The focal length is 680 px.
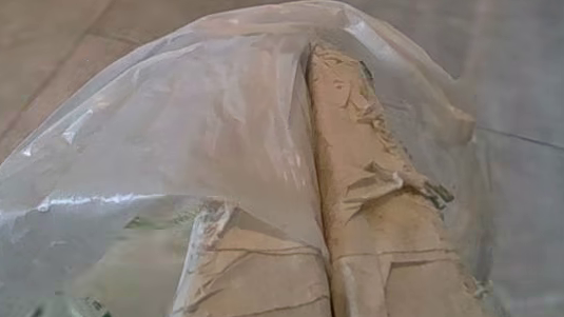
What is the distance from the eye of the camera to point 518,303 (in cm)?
81.1

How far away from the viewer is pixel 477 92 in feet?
3.389

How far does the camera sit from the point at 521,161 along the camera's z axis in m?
0.946

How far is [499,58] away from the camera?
1.077 meters

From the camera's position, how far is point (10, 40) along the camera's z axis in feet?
3.593

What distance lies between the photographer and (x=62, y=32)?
3.647ft

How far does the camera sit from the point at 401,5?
3.797 feet
